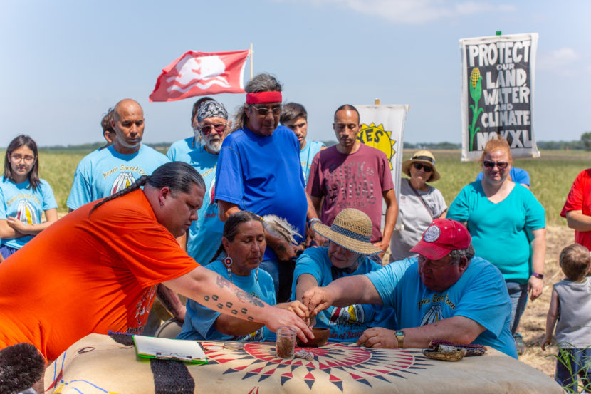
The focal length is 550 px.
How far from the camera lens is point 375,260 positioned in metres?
4.70

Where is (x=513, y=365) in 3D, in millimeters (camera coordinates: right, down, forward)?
(1098, 848, 2762)

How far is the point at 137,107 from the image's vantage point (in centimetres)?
516

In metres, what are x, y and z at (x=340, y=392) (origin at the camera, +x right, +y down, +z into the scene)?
(0.19, 0.82, 2.31)

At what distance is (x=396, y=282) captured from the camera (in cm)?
369

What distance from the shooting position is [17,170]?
590 centimetres

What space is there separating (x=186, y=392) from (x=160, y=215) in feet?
3.32

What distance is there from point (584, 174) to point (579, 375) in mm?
2085

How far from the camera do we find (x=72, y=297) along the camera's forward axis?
277 cm

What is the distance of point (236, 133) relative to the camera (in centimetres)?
461

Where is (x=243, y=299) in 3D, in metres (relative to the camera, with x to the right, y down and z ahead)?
(-0.27, 0.54, 2.86)

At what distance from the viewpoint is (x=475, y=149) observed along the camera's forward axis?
22.1ft

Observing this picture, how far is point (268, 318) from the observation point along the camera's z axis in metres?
2.85

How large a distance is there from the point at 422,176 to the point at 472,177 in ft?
112

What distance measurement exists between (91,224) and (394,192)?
12.1 feet

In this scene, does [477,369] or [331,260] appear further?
[331,260]

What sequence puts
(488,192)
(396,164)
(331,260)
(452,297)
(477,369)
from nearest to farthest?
(477,369)
(452,297)
(331,260)
(488,192)
(396,164)

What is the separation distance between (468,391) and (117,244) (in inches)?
71.3

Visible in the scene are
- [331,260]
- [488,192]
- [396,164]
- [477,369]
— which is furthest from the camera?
[396,164]

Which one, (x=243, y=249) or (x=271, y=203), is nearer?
(x=243, y=249)

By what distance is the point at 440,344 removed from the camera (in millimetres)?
2859

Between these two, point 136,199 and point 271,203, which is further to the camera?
point 271,203

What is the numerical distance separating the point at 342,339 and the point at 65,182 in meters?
25.2
